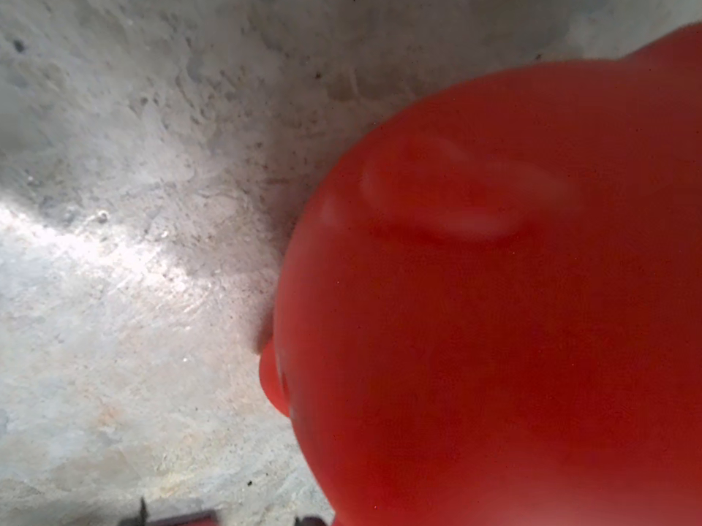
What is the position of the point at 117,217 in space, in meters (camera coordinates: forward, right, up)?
(0.104, -0.053, 0.010)

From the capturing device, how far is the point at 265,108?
0.361ft

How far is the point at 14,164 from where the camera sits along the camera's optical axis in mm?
84

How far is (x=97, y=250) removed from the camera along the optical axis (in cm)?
10.6

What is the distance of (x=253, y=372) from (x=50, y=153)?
101 mm

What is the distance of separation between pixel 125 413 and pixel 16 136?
0.304 feet

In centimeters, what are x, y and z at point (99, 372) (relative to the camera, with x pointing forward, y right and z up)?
(12.8, -7.1, -3.0)

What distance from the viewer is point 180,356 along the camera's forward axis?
142 mm

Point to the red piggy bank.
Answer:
(589, 418)

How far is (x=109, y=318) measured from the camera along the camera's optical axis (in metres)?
0.119

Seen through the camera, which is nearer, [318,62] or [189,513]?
[318,62]

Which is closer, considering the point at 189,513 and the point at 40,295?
the point at 40,295

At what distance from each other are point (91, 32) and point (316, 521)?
9.3cm

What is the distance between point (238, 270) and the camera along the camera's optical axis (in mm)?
135

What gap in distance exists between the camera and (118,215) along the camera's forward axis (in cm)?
10.3

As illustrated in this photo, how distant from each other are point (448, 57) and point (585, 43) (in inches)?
1.87

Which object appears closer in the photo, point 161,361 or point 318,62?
point 318,62

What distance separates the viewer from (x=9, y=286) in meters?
0.098
